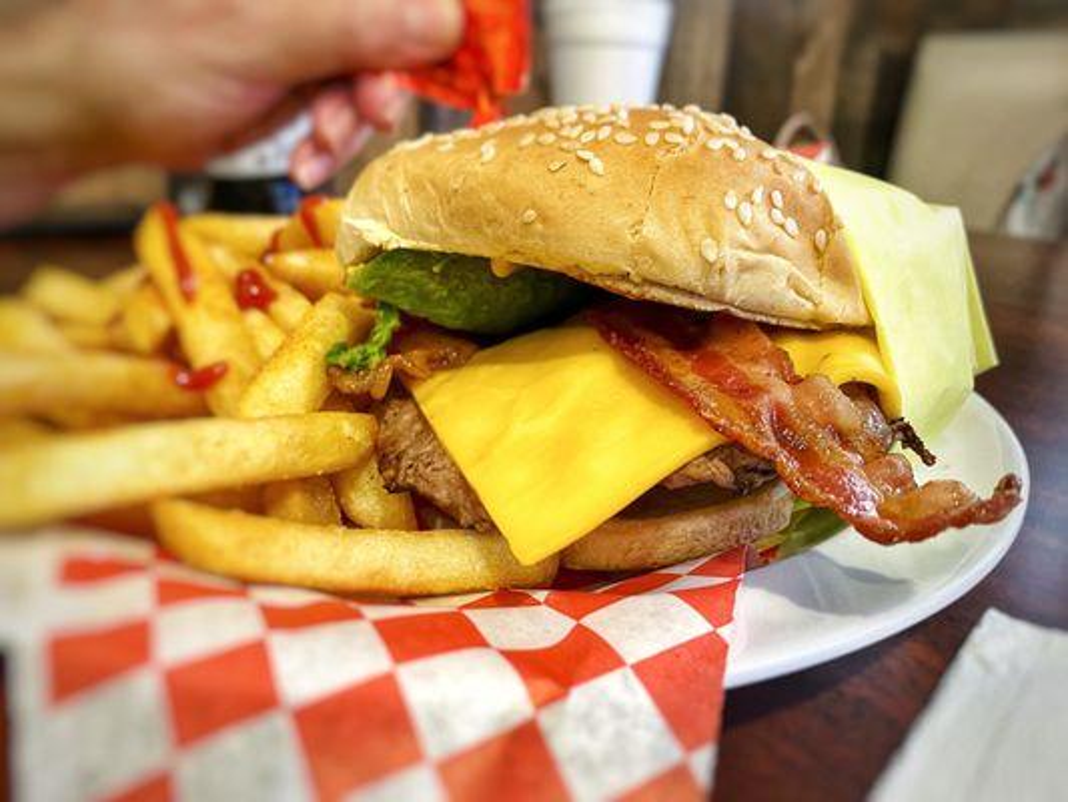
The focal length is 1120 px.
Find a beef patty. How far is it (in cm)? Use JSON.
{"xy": [459, 500], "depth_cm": 24.6}
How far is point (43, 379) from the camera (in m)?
0.15
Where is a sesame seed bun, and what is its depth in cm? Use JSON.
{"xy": [620, 211], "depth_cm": 24.6}
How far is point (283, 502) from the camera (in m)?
0.23
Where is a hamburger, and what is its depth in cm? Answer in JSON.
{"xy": [660, 339], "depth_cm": 25.6}
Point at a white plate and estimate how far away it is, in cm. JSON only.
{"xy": [872, 572], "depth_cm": 23.4}
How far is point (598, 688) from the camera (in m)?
0.20
